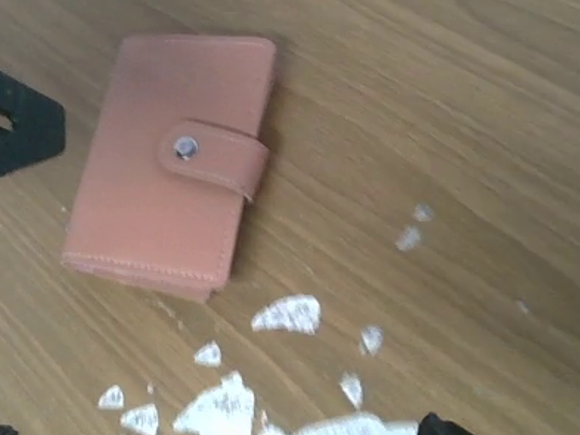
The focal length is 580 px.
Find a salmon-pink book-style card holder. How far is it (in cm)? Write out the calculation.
Pixel: (177, 159)
Edge pixels: (139, 285), (212, 37)
Apparent span = √((212 - 139)² + (285 - 37)²) = 259 px
Actual span ≈ 10.9 cm
Depth = focal length × actual span / apparent span = 580 × 10.9 / 259 = 24.4 cm
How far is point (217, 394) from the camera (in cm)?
22.3
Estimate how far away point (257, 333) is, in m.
0.223
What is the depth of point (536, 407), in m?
0.183
